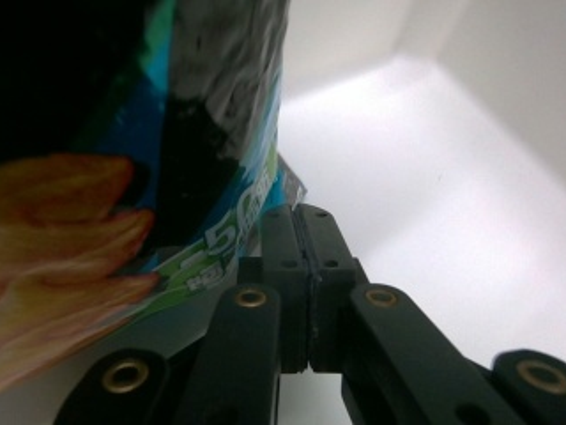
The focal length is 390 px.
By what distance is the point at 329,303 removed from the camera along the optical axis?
0.257 ft

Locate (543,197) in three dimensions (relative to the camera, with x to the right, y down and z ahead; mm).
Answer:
(104, -6, 161)

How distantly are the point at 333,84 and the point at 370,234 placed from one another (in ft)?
0.243

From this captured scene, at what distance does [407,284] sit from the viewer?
13.6cm

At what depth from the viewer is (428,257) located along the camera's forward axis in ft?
0.464

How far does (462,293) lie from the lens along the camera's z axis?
0.137 m

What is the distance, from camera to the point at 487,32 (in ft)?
0.544

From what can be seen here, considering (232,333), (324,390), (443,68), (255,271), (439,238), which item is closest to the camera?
(232,333)

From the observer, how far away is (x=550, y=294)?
0.141m

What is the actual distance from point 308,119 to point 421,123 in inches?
1.97

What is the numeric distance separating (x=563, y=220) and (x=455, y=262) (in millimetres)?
52

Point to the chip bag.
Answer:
(218, 114)

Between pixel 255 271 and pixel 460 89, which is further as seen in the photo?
pixel 460 89

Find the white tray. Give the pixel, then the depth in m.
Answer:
(455, 177), 0.160 m

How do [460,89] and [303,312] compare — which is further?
[460,89]

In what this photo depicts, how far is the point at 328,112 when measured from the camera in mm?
168

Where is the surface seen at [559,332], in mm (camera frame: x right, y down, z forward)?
(93, 40, 135)

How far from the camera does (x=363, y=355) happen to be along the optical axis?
2.62 inches

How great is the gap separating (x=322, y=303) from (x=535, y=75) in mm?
141
